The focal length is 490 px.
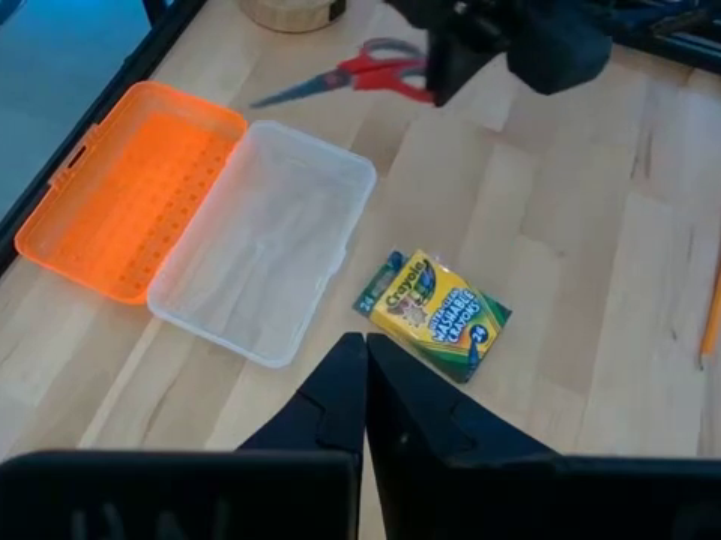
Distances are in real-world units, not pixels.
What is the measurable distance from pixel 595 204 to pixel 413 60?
0.797 feet

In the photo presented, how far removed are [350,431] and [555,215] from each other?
0.488 meters

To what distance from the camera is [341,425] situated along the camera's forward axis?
6.5cm

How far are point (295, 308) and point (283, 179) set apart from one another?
0.136 metres

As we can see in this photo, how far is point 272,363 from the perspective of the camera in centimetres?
40.9

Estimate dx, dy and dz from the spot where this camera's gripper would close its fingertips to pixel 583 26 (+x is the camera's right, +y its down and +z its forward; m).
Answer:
(0.136, -0.171, 0.202)

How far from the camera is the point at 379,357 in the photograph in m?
0.091

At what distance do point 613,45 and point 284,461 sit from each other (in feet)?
2.350

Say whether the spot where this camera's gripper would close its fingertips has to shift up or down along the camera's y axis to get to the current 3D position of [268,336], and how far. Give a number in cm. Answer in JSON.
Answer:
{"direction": "down", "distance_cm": 3.9}

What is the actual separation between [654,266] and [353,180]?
0.303 meters

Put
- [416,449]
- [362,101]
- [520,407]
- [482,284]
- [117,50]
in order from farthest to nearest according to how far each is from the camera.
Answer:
[117,50]
[362,101]
[482,284]
[520,407]
[416,449]

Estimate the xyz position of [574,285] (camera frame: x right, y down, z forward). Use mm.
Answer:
(200, 15, 475)

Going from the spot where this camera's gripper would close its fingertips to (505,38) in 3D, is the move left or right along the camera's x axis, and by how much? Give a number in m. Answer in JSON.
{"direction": "right", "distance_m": 0.090}

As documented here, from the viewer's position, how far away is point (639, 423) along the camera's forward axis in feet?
1.408

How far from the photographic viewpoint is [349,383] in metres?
0.078

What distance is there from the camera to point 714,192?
537mm

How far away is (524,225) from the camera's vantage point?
1.629 feet

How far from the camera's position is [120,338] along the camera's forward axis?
1.336 ft

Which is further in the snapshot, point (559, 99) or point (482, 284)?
point (559, 99)

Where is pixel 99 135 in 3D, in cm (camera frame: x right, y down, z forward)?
(-26.0, -13.4, 46.3)

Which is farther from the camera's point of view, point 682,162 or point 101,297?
point 682,162

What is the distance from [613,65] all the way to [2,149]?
65.31 inches

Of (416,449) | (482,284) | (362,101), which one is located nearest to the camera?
(416,449)

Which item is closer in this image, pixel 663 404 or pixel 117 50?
pixel 663 404

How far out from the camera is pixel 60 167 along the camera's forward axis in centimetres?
43.7

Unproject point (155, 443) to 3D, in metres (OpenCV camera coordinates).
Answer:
(-0.166, 0.140, 0.377)

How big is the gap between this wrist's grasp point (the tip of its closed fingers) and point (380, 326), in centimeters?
32.2
